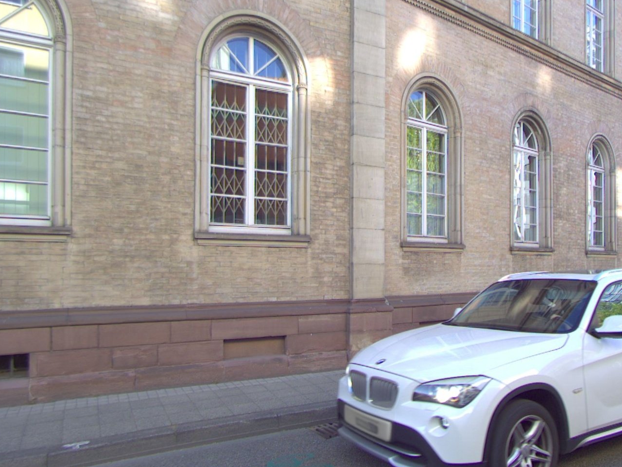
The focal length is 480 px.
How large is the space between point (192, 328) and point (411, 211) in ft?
14.2

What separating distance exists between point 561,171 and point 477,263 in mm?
3634

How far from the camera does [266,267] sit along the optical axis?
6466 millimetres

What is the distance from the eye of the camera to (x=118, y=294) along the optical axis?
18.9ft

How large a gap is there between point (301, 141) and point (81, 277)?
125 inches

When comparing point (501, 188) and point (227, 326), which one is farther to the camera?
point (501, 188)

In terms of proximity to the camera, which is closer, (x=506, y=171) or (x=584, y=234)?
(x=506, y=171)

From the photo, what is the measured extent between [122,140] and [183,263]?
5.03 feet

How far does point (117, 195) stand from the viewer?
5797 mm

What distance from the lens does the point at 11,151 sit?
6034 millimetres

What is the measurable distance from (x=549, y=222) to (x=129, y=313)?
868cm

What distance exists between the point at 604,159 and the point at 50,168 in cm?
1224

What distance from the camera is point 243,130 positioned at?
6.72 meters

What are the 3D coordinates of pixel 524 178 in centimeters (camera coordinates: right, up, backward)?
(485, 121, -1051)

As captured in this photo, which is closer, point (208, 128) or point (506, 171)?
point (208, 128)

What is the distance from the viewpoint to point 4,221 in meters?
5.41

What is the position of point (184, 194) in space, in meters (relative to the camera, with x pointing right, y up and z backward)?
(-1.54, 0.46, -6.11)

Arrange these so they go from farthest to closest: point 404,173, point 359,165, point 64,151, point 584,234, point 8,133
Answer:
point 584,234 > point 404,173 > point 359,165 > point 8,133 > point 64,151

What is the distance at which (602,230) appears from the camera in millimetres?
11803

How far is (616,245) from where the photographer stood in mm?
11863

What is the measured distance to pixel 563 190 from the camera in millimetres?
10527

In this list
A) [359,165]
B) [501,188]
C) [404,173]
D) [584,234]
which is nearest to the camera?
[359,165]

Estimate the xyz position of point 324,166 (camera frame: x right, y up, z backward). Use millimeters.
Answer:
(210, 910, -6862)
